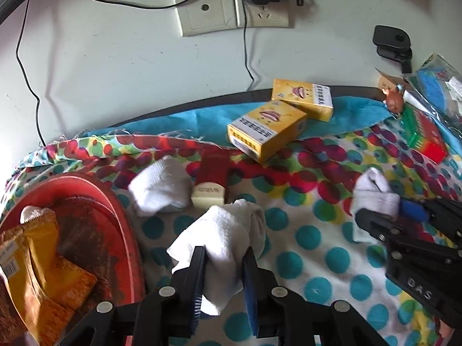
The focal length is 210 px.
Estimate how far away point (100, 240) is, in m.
0.194
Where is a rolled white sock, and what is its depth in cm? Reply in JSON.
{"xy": [226, 230], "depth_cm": 11.2}
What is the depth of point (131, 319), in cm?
6.0
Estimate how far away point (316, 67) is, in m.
0.303
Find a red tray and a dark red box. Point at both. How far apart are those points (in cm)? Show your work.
Red tray: at (105, 220), depth ~ 20.8 cm
Dark red box: at (211, 181), depth ~ 18.5 cm
Gap across the image ~ 13.0 cm
Depth gap = 20.8 - 18.5 = 2.3 cm
Total distance = sqrt(gap across the image**2 + depth gap**2) = sqrt(13.0**2 + 2.3**2) = 13.2 cm
